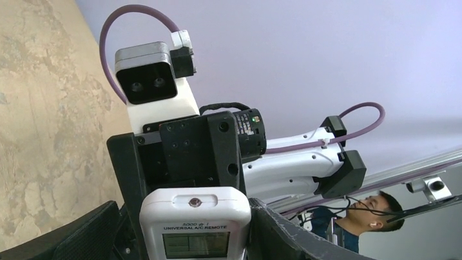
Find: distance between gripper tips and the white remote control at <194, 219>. Distance is 3.5 centimetres.
